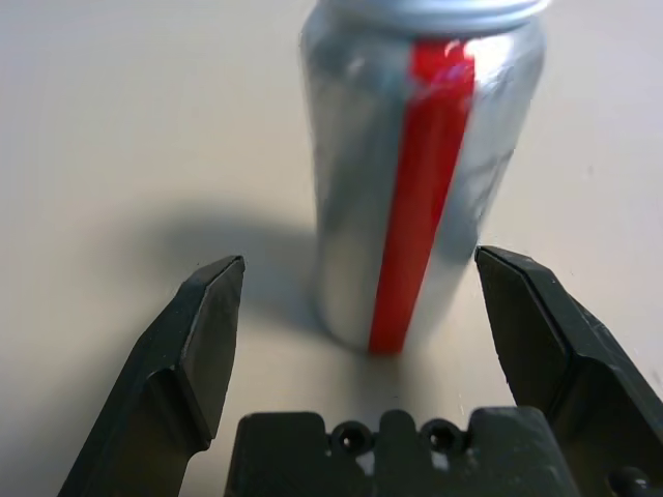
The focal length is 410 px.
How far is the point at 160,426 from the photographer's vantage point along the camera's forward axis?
76mm

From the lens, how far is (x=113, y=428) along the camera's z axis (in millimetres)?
66

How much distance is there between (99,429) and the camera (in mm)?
66

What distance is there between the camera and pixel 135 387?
7.2 centimetres

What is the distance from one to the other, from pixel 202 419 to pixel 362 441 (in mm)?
39

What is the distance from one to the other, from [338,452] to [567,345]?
0.157 feet

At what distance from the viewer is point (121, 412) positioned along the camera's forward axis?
0.224 feet

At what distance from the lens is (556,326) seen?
0.080 metres

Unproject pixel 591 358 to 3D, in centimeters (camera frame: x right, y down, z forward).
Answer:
(4.6, 1.9, 7.1)

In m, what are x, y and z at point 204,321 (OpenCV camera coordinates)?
(-0.028, 0.016, 0.090)

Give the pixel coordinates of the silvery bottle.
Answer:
(420, 176)

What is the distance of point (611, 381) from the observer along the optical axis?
68 mm

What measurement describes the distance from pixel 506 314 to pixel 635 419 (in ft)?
0.133

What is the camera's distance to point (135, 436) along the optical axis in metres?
0.068

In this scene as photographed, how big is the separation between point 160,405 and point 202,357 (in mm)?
13
